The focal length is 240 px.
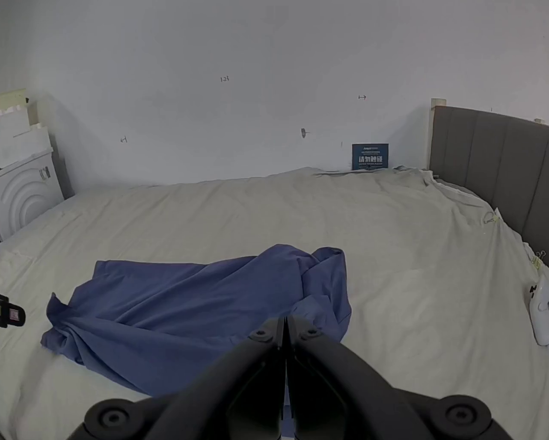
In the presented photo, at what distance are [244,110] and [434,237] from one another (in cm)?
92.5

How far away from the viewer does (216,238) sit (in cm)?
61.2

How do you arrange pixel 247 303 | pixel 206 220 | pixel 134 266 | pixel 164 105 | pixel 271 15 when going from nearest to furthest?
pixel 247 303, pixel 134 266, pixel 206 220, pixel 271 15, pixel 164 105

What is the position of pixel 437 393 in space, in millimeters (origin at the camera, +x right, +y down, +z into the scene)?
(206, 228, 213)

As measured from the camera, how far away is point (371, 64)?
0.869 m

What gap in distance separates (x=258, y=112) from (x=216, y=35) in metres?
0.428

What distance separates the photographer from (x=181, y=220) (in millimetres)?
731

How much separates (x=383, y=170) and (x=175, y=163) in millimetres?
1022

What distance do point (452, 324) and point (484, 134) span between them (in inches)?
23.08

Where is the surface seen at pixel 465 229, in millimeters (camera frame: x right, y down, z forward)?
(471, 27, 480)

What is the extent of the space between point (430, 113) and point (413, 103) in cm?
9.5

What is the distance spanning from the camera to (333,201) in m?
0.731

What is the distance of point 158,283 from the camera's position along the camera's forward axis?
0.458 meters

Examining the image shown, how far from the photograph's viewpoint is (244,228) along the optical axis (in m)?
0.648

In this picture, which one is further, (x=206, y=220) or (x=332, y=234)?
(x=206, y=220)

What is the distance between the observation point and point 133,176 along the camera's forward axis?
1.248 m

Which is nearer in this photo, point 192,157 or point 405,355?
point 405,355

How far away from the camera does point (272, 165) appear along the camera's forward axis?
113.7 cm

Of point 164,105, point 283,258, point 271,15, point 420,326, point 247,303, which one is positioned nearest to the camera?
point 420,326

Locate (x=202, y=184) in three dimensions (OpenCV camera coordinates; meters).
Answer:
(-0.328, -0.159, 1.064)

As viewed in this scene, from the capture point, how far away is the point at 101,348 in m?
0.313

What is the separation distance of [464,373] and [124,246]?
802mm

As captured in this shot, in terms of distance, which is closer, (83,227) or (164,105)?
(83,227)
